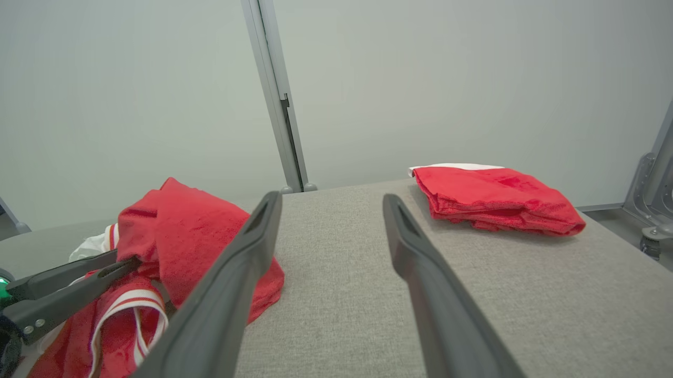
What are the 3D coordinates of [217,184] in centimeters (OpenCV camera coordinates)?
(-34.3, -0.5, 75.1)

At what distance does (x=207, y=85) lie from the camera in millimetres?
630

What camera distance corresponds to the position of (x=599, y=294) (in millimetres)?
206

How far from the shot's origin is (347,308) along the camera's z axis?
22.6 cm

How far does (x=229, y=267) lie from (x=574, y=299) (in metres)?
0.28

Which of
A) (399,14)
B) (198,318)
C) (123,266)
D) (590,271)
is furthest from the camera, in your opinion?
(399,14)

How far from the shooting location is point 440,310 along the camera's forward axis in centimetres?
6.3

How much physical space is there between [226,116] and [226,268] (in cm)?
67.3

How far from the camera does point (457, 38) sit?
577mm

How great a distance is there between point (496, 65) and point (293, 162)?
22.01 inches

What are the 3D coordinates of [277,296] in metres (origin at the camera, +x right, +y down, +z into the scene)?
(-0.053, 0.104, 0.240)

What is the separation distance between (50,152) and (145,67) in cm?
42.8

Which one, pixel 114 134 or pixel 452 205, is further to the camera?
pixel 114 134

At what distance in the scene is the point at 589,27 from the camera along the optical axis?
21.74 inches

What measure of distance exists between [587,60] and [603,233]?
558mm

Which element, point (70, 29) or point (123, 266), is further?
point (70, 29)

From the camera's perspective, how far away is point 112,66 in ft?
2.00

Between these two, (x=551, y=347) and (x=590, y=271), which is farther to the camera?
(x=590, y=271)

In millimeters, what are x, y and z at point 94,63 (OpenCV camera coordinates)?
(-590, -299, 606)

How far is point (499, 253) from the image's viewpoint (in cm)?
26.1

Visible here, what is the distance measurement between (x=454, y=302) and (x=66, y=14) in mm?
924

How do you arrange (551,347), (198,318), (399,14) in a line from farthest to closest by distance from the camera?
(399,14) → (551,347) → (198,318)

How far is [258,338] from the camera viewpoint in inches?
8.31
